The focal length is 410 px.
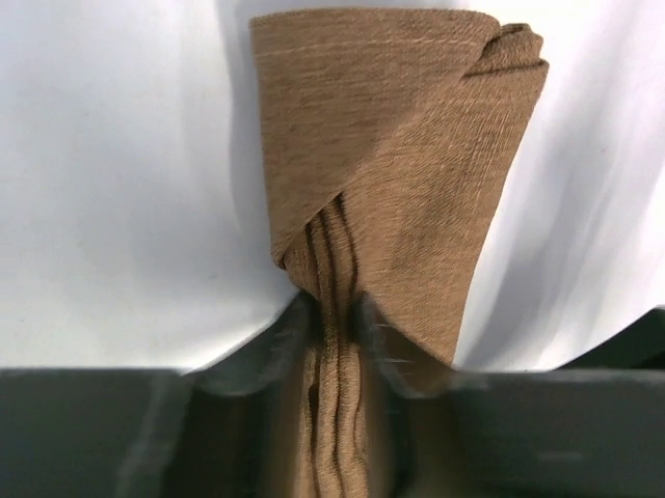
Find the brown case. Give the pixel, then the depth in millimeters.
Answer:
(384, 145), 117 millimeters

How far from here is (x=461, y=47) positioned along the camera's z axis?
0.373 feet

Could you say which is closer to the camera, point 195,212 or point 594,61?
point 195,212

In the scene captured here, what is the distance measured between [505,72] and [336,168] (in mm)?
65

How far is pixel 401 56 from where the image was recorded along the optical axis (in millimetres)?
110

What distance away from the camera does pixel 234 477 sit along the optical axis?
0.04 metres

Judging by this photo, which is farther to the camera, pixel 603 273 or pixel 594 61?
pixel 603 273

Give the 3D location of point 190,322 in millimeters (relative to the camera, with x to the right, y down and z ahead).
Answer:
(-47, 24, 134)

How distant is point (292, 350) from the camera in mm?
93

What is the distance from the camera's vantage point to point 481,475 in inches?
1.16

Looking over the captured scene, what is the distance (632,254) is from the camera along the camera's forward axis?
0.29m

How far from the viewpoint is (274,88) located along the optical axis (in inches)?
4.31

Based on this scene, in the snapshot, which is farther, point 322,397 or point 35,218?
point 322,397

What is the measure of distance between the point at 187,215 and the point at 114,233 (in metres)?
0.02

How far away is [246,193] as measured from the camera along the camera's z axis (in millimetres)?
127

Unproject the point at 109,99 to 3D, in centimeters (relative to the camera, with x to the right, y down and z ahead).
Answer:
(-5.5, -3.6, 10.0)

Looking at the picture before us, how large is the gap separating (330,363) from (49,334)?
0.09 metres

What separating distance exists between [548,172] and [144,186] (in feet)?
0.59
